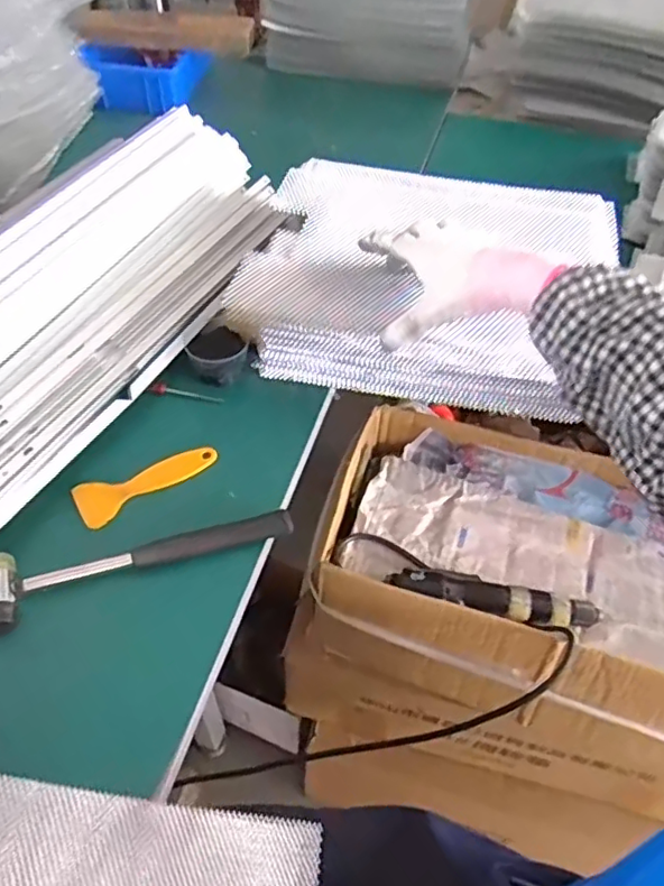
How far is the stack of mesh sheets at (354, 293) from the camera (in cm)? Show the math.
Edge pixels: (276, 199), (616, 247)
Physical span ≈ 36.4 cm
Span in the image = sqrt((616 - 276)^2 + (247 - 199)^2) = 343 px
Focal length ≈ 650 px
Depth = focal length * physical span / span in the image = 650 * 36.4 / 343 = 69.0 cm
